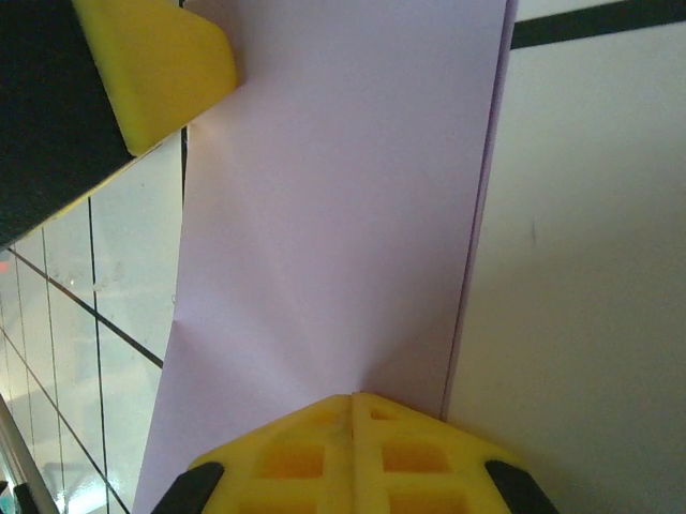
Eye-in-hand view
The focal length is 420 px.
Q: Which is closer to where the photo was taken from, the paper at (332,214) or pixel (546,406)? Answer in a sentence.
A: Of the paper at (332,214) and pixel (546,406), the camera is closer to pixel (546,406).
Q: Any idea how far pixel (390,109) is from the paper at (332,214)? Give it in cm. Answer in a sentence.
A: Taking depth into account, pixel (390,109) and the paper at (332,214) are 2.6 cm apart.
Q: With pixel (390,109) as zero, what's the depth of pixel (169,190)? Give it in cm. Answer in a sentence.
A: From the camera, pixel (169,190) is more distant than pixel (390,109) by 6.6 cm.
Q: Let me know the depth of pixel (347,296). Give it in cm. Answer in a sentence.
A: Along the camera's viewing axis, pixel (347,296) is 9.4 cm out.
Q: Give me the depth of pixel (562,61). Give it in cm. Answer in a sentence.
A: In this image, the depth of pixel (562,61) is roughly 6.0 cm.
